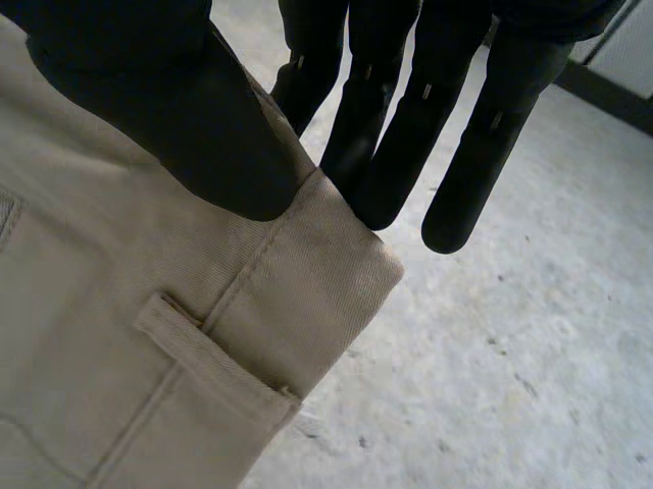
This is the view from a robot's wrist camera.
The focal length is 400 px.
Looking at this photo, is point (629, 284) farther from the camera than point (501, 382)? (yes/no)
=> Yes
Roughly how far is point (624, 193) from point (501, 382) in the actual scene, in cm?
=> 64.4 centimetres
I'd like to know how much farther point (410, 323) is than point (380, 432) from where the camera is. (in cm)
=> 9.9 centimetres
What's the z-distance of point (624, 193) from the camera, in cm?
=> 92.6 centimetres
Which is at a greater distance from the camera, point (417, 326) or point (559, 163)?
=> Point (559, 163)
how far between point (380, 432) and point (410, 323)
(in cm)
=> 16.5 centimetres
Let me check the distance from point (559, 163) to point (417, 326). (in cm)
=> 61.4 centimetres
